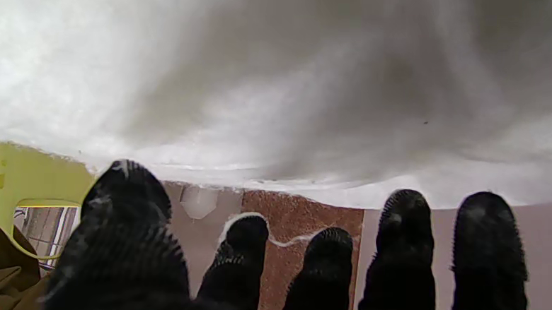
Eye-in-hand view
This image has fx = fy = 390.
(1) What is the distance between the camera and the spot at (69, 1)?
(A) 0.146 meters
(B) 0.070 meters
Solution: B
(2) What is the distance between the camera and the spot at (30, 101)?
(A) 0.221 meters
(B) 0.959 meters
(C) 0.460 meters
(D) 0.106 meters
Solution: D
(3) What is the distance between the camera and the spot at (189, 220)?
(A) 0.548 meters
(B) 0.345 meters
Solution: A
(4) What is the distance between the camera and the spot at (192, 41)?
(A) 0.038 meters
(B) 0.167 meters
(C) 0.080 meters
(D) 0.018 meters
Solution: C
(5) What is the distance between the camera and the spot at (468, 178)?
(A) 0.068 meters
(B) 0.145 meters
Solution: B
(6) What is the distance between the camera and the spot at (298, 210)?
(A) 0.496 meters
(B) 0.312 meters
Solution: A
